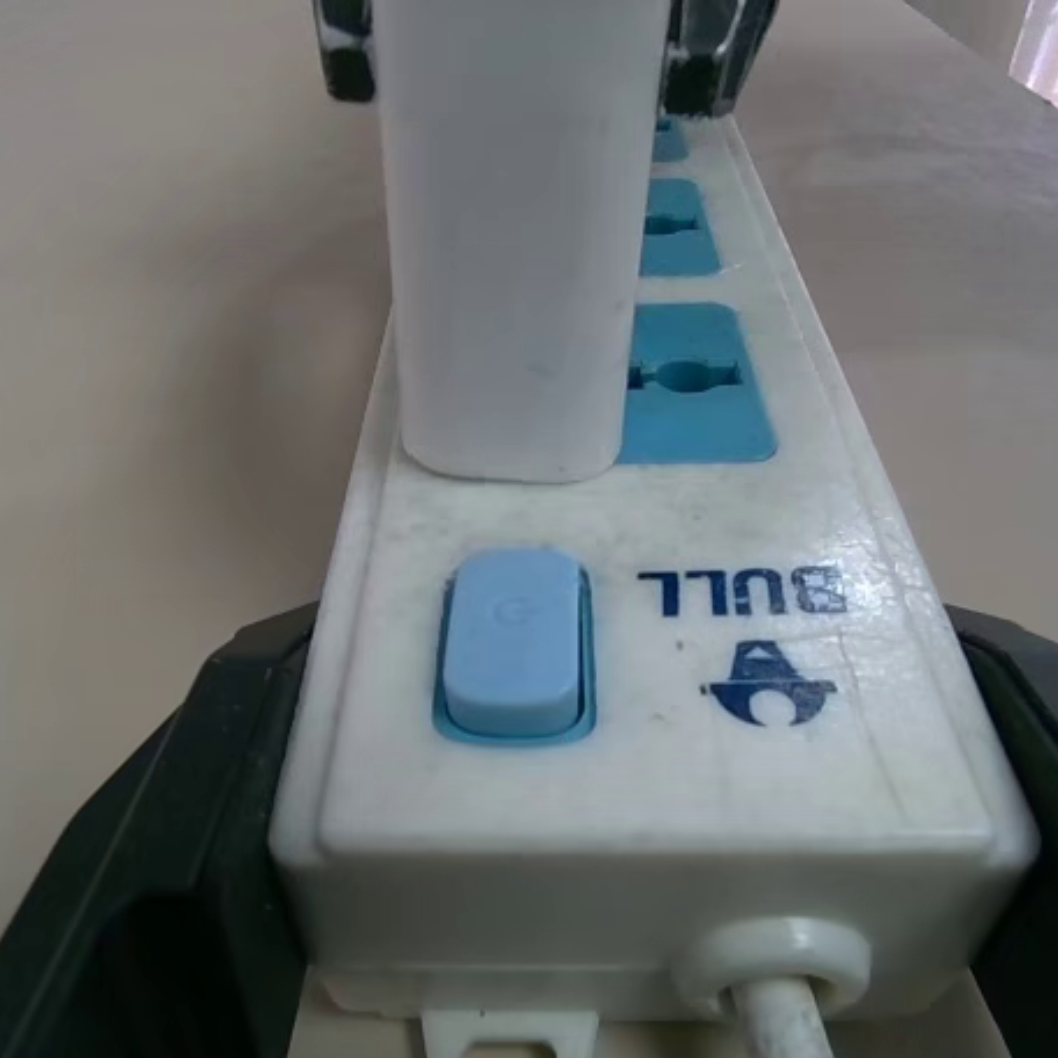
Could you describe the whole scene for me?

A white BULL power strip with blue sockets and a light blue switch stretches away across a plain, pale surface. A tall white block stands on the strip, and a white cable comes out of the near end. Dark gripper parts show at both lower sides of the picture.

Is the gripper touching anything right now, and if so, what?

It appears to be touching the white power strip.

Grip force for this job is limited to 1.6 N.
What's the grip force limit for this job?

The grip force limit for this job is 1.6 N.

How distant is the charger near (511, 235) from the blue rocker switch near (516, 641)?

0.033 m

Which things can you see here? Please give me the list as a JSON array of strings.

["white power strip", "blue switch", "blue sockets", "white plugged-in block", "white cable", "black gripper fingers", "table surface"]

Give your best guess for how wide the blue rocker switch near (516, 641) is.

0.012 m

